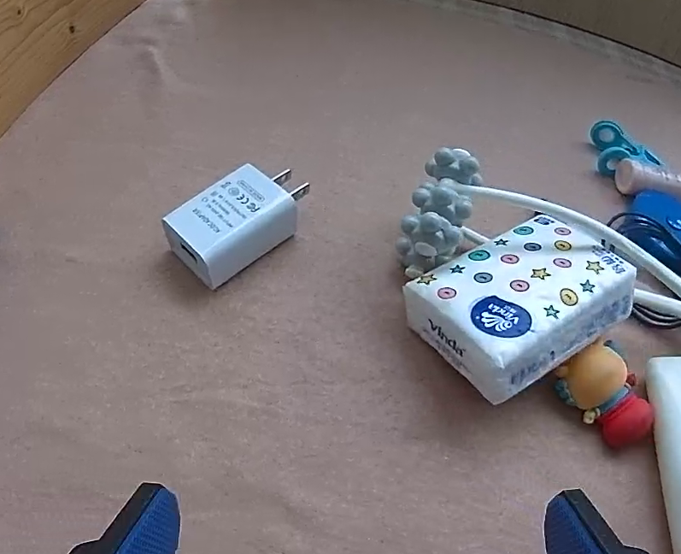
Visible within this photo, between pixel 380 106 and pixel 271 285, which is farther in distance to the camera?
pixel 380 106

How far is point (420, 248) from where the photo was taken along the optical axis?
19.8 centimetres

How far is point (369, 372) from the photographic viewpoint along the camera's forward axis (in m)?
0.193

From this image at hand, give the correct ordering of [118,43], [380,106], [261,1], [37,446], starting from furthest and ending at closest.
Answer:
[261,1], [118,43], [380,106], [37,446]

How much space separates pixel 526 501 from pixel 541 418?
34mm

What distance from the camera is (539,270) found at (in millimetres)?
178

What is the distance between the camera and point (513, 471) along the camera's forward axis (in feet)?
0.560

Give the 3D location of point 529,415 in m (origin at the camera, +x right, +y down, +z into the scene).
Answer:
(0.071, 0.051, 0.184)

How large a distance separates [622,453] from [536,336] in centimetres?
6.8

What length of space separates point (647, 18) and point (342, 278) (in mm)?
386

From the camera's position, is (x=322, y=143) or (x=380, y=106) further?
(x=380, y=106)

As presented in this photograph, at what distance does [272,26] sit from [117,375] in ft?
0.911

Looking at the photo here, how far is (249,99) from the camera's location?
11.58 inches

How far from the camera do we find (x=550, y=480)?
168 millimetres

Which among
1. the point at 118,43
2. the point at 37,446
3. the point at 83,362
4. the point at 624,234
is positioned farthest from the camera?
the point at 118,43

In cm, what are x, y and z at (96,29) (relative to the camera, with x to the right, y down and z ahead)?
(-18.8, -19.6, 34.4)

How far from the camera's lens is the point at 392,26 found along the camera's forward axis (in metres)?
0.359

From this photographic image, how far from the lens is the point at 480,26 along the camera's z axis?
0.372 meters

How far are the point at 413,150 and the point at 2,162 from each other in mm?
239

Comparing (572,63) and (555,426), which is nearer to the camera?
(555,426)

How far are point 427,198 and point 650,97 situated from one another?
27.1 cm

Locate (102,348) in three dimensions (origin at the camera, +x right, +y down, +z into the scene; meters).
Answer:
(-0.096, 0.026, 0.195)

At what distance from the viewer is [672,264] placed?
8.74 inches
